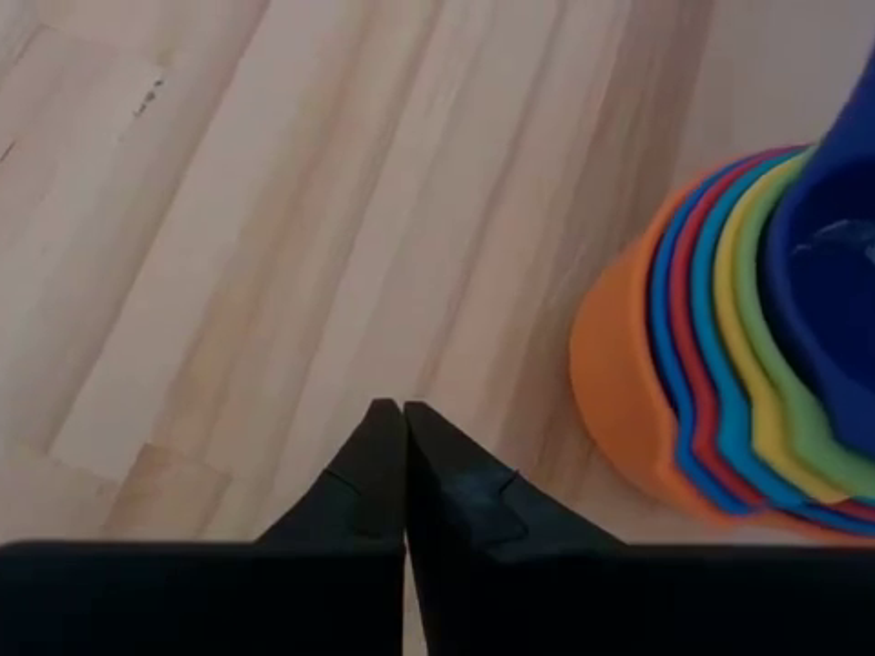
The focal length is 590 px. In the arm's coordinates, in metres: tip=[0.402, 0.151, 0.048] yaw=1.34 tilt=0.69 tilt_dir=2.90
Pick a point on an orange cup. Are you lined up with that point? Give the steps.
Orange cup: at (627, 372)
Where the gripper would land if lowered vertically: (394, 471)
Error right in the image: about 0.048 m
Error up in the image: about 0.015 m
Image right, in the arm's axes = (cos(yaw), sin(yaw)) = (cos(1.34), sin(1.34)) = (0.229, 0.973)
Image up, in the arm's axes = (-sin(yaw), cos(yaw)) = (-0.973, 0.229)
Move = error right * image right + error up * image up = 0.048 * (0.229, 0.973) + 0.015 * (-0.973, 0.229) = (-0.004, 0.050) m
Target = tip + move = (0.402, 0.151) + (-0.004, 0.050) = (0.398, 0.201) m
Length of the move = sqrt((-0.004)^2 + 0.050^2) = 0.050 m
Lined up (within 0.02 m)? 0.050 >= 0.02, so no
